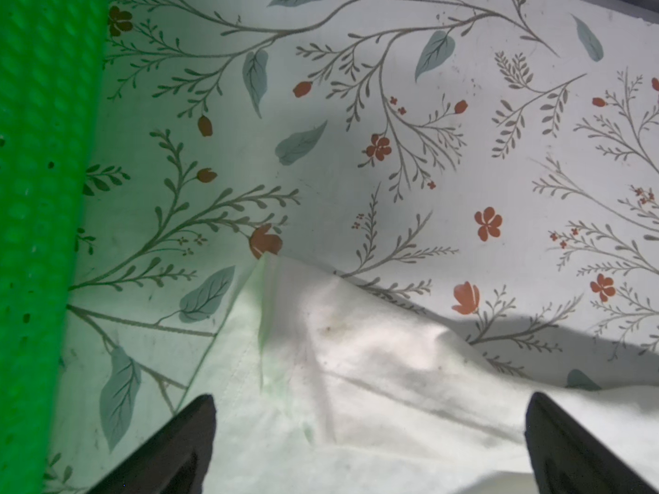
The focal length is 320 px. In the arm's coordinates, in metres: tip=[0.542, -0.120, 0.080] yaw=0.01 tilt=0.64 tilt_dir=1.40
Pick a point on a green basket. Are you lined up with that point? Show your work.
Green basket: at (15, 10)
Where the gripper would land if lowered vertically: (349, 366)
Gap right in the image ≈ -0.111 m
Gap up in the image ≈ 0.118 m
Image right, in the arm's axes = (cos(yaw), sin(yaw)) = (cos(0.01), sin(0.01)) = (1.000, 0.010)
Image up, in the arm's axes = (-sin(yaw), cos(yaw)) = (-0.010, 1.000)
Move = gap right * image right + gap up * image up = -0.111 * (1.000, 0.010) + 0.118 * (-0.010, 1.000) = (-0.112, 0.117) m
Goal = tip + move = (0.542, -0.120) + (-0.112, 0.117) = (0.430, -0.003) m
Distance to move = sqrt((-0.112)^2 + 0.117^2) = 0.162 m
Lined up (within 0.02 m)? 0.162 >= 0.02, so no
